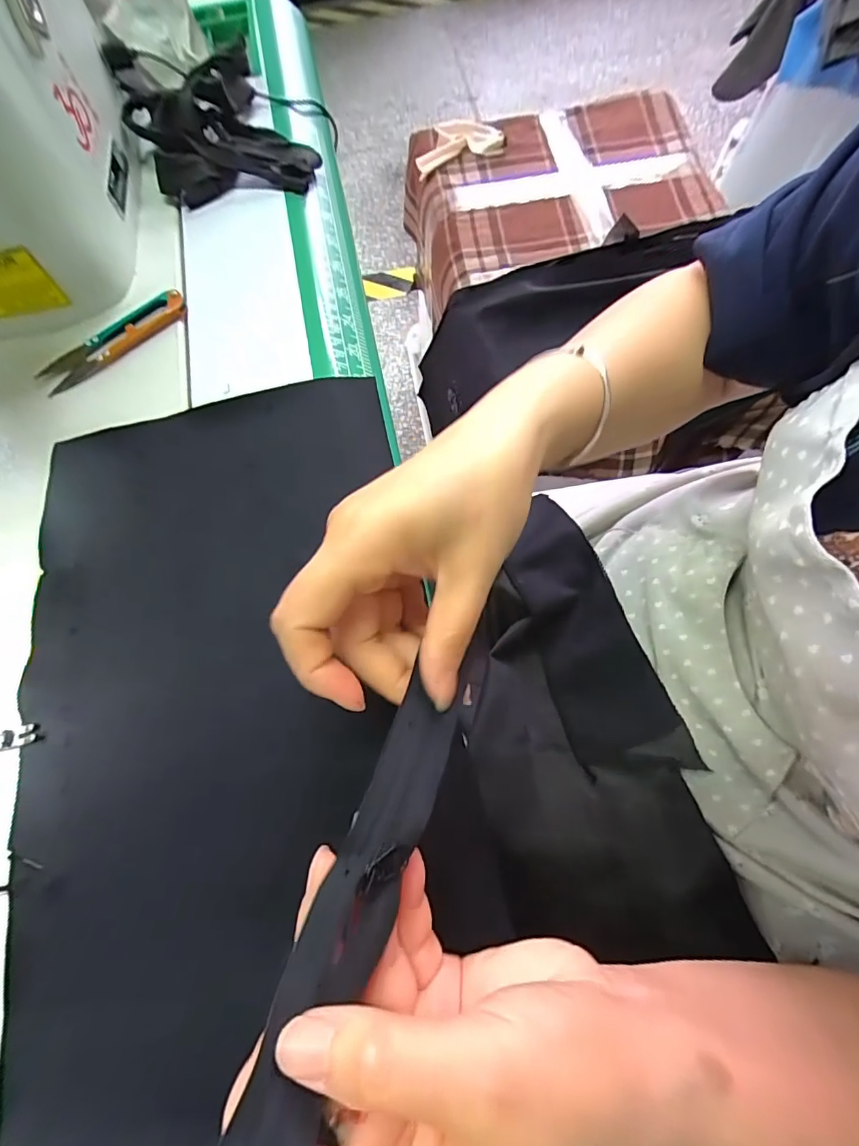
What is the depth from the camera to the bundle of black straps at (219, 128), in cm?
35.5
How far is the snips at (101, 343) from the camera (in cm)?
30.5
